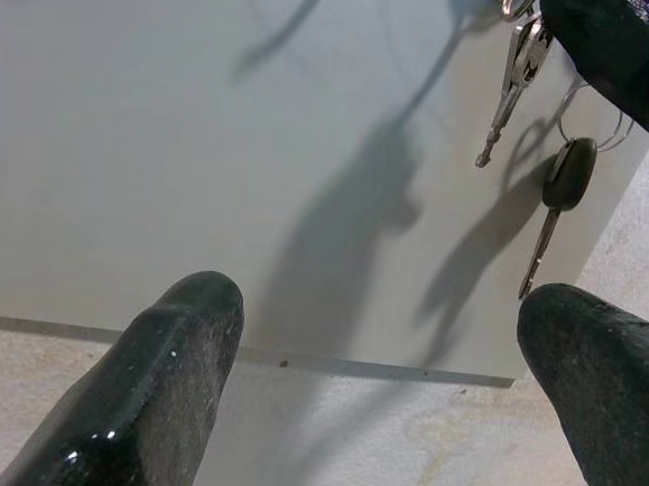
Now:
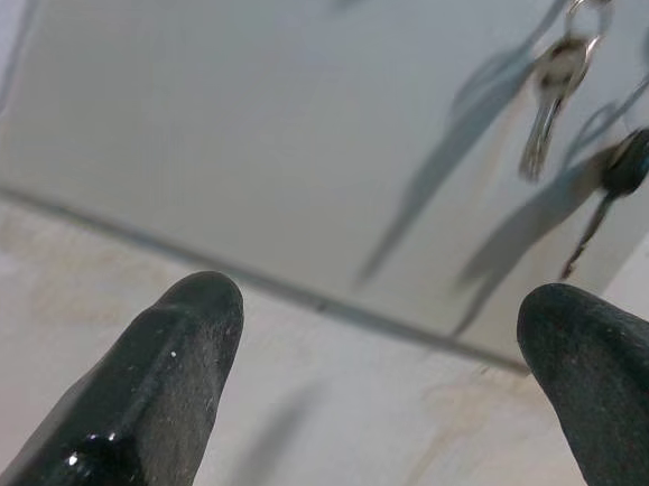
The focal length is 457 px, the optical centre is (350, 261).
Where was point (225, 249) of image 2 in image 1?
hidden
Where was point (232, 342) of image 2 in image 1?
on the gripper
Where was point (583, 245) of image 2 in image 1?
[538, 260]
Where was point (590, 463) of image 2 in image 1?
on the gripper
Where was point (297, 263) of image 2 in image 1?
[251, 324]
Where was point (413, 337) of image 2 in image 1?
[384, 373]
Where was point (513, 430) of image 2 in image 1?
[504, 442]
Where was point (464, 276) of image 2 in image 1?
[424, 306]
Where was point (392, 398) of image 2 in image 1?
[375, 433]
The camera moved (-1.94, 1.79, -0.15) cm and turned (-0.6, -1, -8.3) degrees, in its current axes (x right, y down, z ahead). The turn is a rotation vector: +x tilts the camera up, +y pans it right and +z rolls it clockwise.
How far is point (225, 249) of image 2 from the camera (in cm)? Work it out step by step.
Same point in image 1: hidden, so can't triangulate
Estimated depth ≈ 18.4 cm
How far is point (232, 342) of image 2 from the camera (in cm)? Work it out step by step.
Same point in image 1: it moves with the camera, so can't triangulate
Estimated depth ≈ 9.5 cm
